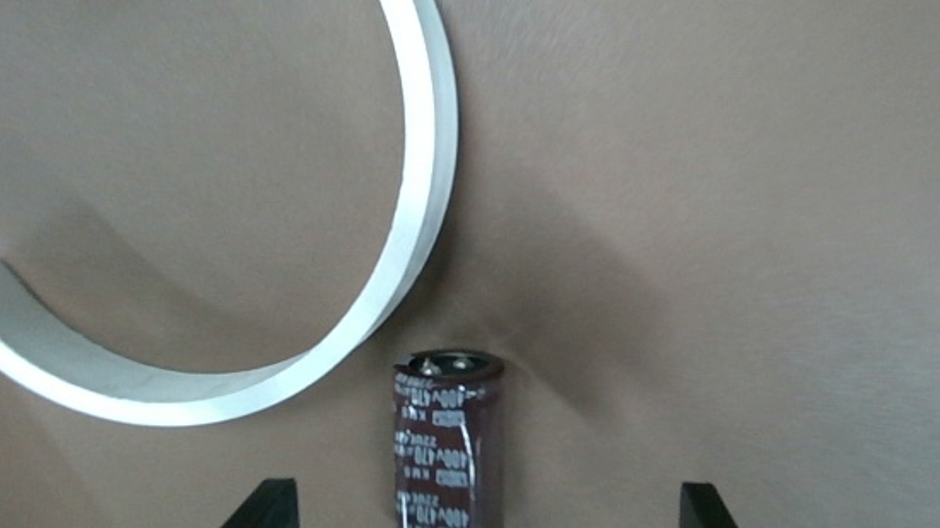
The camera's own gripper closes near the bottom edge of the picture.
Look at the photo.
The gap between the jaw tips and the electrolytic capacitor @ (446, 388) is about 3.4 cm.
